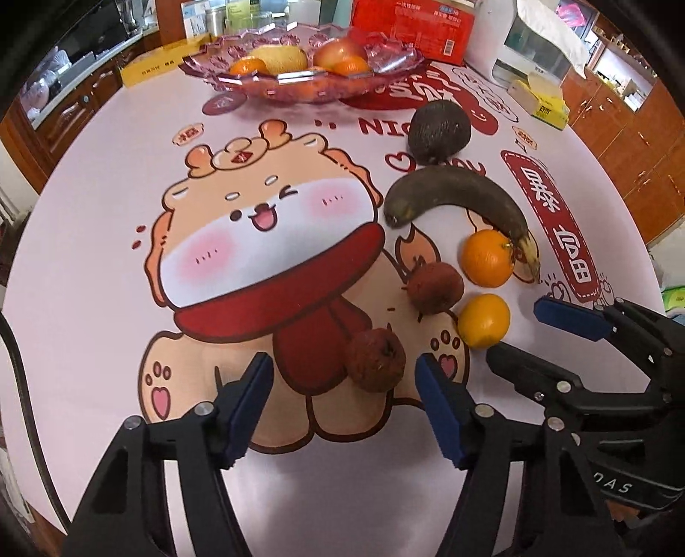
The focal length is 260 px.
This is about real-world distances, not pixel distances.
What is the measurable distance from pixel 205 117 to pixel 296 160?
5.57 inches

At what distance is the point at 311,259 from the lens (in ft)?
0.53

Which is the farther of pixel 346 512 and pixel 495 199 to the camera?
pixel 495 199

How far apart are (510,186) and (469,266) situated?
15.2cm

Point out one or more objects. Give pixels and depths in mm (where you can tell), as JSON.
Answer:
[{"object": "blackened banana", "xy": [458, 199], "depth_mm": 182}, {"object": "yellow box", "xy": [147, 71]}, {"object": "orange mandarin", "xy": [487, 256], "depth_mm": 147}, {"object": "smaller yellow-orange citrus", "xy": [483, 320], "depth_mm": 132}, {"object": "red carton pack", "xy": [410, 28]}, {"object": "dark avocado", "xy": [438, 130], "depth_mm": 179}]

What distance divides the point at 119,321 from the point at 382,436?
0.18 m

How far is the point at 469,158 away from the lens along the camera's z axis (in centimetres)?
23.0

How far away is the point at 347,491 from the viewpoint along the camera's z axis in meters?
0.11

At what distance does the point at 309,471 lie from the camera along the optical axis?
0.382 feet

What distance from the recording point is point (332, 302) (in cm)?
15.3

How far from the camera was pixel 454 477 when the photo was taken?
0.393ft

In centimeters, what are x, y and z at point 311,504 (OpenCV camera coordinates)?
(-1.6, 11.6, 10.8)

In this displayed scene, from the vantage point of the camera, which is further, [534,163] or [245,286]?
[534,163]

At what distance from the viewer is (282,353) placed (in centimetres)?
13.9

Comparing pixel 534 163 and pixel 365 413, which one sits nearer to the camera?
pixel 365 413

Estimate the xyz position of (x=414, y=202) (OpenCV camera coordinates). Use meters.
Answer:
(0.049, -0.059, 0.163)

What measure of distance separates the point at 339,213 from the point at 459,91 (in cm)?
37.7

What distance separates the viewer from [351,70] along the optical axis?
19.6 centimetres
